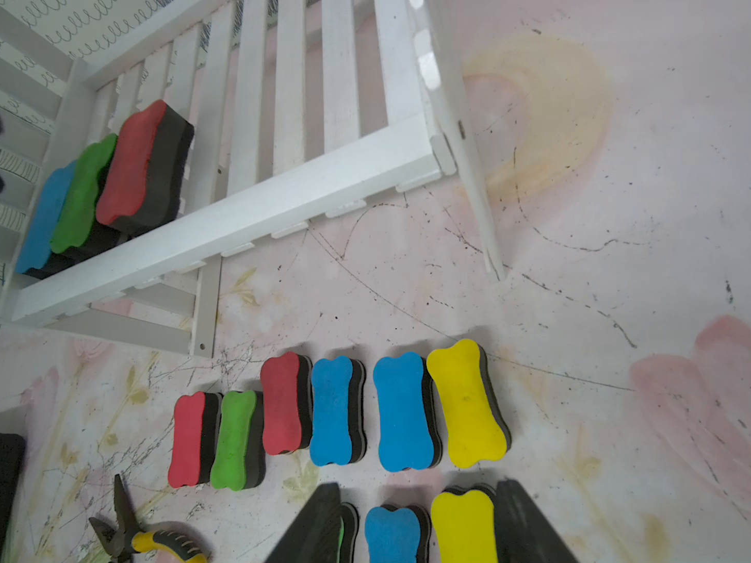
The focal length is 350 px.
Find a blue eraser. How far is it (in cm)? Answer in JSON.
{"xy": [409, 447], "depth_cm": 22.5}
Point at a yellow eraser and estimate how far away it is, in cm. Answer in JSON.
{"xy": [457, 366], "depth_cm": 22.6}
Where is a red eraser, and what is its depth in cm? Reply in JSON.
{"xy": [286, 370], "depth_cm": 28.0}
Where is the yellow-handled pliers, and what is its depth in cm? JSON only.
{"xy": [124, 540], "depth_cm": 30.1}
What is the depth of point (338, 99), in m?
0.170
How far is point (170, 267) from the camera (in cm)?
17.6
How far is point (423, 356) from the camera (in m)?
0.259
